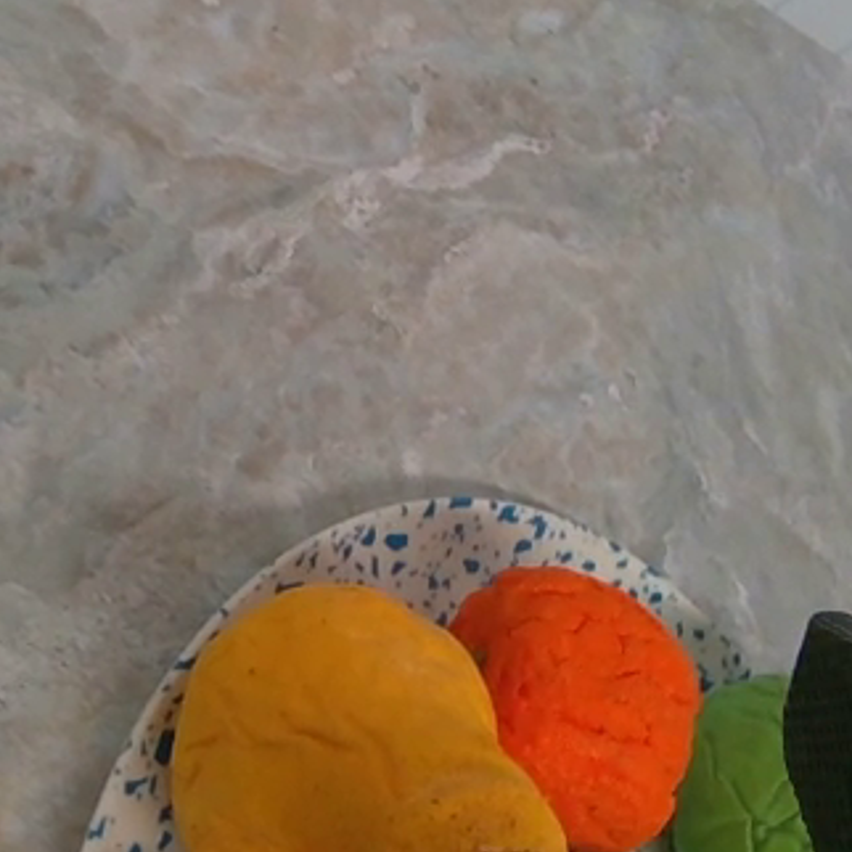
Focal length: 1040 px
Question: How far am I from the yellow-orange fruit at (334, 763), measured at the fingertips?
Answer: 95 millimetres

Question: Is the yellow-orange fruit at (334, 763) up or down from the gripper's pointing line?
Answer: down

